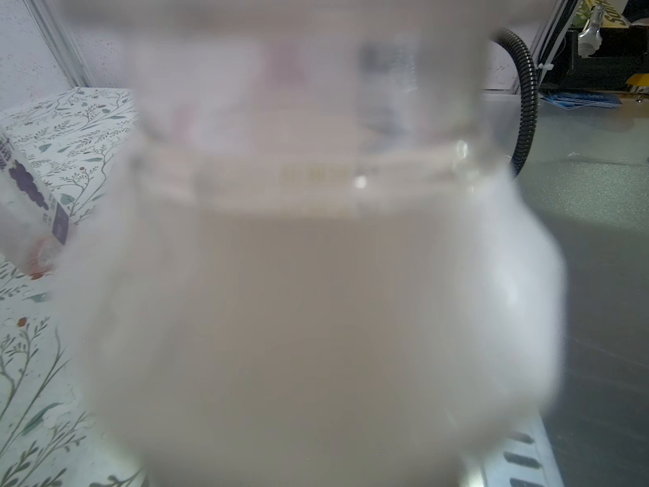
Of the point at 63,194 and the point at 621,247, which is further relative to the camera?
the point at 63,194

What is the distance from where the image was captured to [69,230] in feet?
0.875

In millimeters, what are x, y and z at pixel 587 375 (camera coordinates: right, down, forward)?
(171, 80, 188)

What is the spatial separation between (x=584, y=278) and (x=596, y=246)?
0.162 ft

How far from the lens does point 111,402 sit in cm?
17.2

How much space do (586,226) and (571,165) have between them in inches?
4.63

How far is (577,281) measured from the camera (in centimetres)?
23.8

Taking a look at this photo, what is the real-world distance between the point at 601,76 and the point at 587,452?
612mm

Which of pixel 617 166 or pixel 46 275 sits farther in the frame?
pixel 617 166

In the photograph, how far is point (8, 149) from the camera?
192 mm

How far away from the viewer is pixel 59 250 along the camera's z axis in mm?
252

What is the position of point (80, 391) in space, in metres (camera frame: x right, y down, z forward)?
(-0.166, 0.094, 0.178)

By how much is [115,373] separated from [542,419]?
27.5 cm

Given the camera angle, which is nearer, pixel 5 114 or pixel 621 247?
pixel 621 247

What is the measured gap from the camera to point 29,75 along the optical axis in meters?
0.568

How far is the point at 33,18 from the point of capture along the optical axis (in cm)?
55.7

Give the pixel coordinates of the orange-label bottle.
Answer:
[320, 295]

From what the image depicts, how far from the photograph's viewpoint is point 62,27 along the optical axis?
575 millimetres
